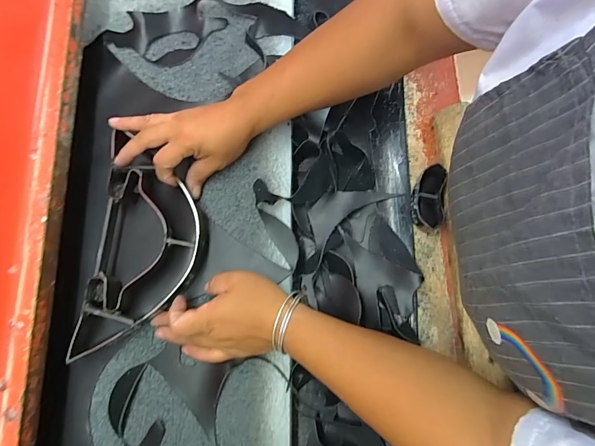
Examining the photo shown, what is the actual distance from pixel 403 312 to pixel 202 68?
0.400 metres

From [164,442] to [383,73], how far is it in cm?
45.7

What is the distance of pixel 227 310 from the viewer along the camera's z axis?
1.142ft

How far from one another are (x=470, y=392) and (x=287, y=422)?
193mm

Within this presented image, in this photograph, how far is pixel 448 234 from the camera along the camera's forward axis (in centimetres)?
41.2

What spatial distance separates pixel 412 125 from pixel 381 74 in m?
0.106

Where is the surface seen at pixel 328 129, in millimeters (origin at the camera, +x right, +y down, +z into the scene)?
(40, -122, 468)

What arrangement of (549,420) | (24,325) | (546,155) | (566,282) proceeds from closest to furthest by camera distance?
(566,282), (546,155), (549,420), (24,325)

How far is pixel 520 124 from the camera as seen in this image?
224mm

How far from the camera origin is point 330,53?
360mm

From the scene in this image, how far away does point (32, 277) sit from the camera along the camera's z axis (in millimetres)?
356

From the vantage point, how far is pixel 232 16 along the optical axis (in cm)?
48.3

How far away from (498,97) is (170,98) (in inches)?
15.26

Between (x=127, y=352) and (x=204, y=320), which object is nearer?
(x=204, y=320)

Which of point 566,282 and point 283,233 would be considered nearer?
point 566,282

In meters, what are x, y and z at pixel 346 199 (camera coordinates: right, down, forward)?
(0.061, -0.029, 0.450)

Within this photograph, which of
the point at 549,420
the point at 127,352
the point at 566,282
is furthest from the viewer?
the point at 127,352

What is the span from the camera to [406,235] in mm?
425

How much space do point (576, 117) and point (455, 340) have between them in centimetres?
28.5

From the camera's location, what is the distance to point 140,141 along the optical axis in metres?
0.395

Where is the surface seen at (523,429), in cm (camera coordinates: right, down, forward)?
(14.9, 13.7, 23.6)

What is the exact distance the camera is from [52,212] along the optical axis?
377 mm

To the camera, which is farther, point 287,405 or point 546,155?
point 287,405
